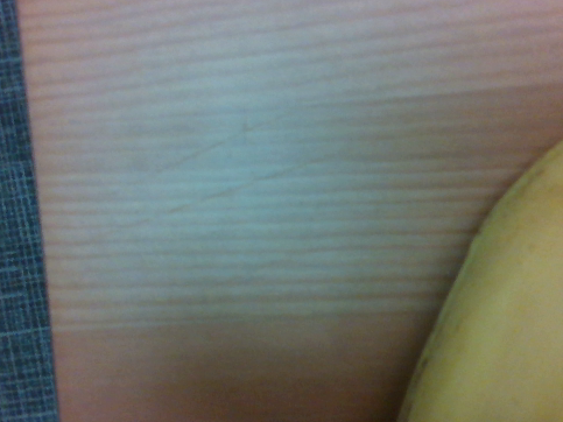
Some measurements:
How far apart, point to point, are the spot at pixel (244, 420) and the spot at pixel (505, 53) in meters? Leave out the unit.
0.077
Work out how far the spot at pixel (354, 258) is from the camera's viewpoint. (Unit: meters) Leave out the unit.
0.122
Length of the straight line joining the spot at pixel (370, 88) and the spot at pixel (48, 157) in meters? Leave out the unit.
0.058
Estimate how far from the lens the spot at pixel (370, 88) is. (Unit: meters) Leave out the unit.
0.119
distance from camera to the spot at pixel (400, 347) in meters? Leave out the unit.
0.123
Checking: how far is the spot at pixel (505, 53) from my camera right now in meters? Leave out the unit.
0.117
